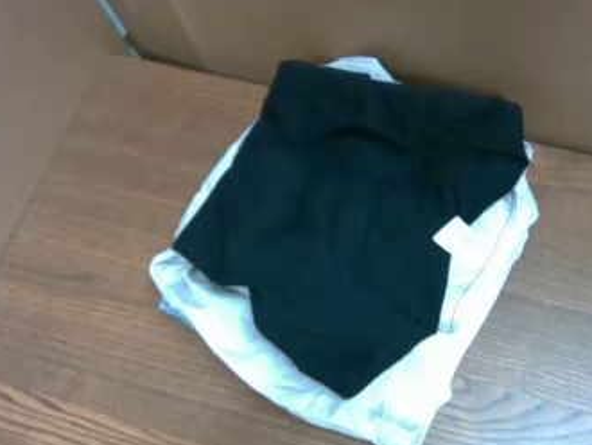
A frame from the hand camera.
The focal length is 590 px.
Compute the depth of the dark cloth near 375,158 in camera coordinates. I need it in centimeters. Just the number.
47.9
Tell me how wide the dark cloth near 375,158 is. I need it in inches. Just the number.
7.8
